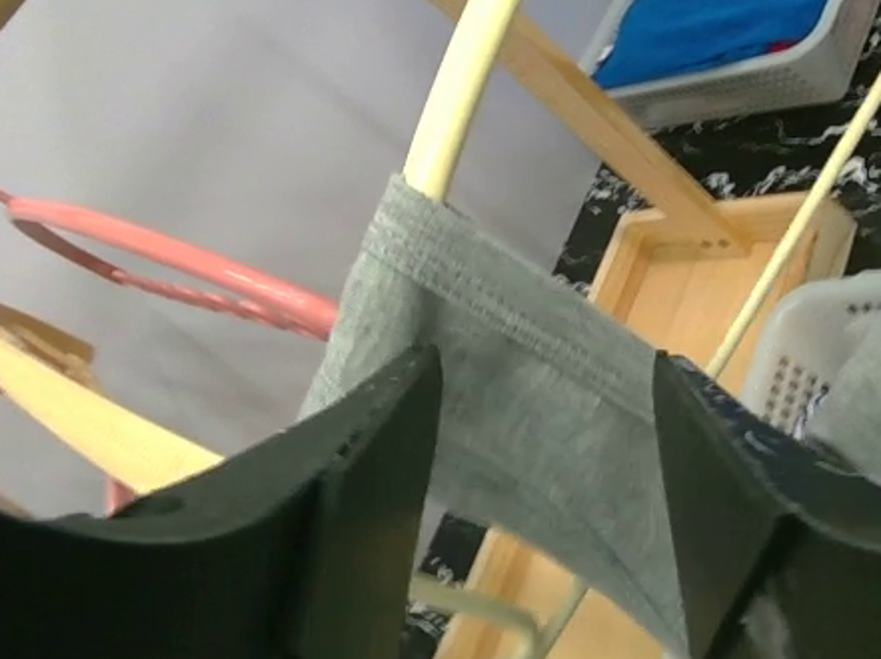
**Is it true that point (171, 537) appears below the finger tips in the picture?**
yes

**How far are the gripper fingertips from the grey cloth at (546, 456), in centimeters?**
2.2 cm

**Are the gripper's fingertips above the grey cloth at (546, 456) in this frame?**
yes

